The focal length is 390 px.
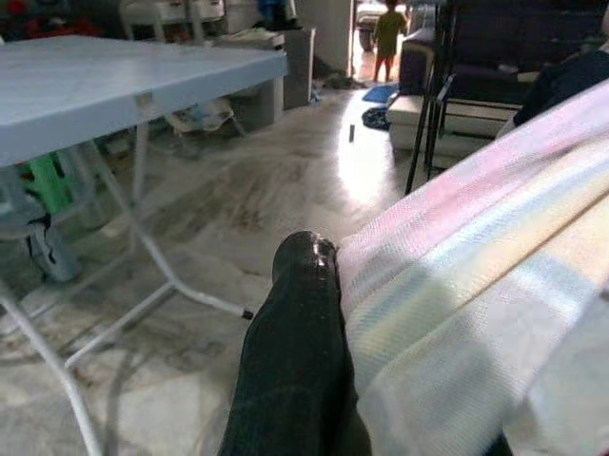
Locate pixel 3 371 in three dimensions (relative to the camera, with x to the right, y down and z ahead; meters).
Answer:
(-0.733, 0.345, 0.927)

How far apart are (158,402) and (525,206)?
98.6cm

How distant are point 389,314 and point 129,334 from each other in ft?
3.634

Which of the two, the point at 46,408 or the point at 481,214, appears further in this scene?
the point at 46,408

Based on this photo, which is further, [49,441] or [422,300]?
[49,441]

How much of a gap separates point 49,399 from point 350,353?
3.533 ft

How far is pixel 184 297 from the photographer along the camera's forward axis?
44.66 inches

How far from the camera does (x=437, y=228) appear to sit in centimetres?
7.2

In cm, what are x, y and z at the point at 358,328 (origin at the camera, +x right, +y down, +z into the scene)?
(0.8, 1.7, 6.5)

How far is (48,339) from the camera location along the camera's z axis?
100.5 centimetres

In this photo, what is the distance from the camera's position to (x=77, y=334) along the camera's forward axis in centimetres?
101.9

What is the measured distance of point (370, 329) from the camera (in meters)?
0.064

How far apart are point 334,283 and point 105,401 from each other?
1.013 m

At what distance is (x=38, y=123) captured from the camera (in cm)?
45.7

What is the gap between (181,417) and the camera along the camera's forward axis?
858mm

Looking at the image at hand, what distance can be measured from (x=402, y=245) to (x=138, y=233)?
1004 millimetres

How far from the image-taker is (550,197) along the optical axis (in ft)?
0.222

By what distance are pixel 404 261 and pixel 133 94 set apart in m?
0.580

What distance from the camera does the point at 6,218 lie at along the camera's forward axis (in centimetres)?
102.6

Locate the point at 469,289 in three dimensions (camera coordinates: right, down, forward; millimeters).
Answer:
(25, 9, 60)

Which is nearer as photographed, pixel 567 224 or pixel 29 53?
pixel 567 224
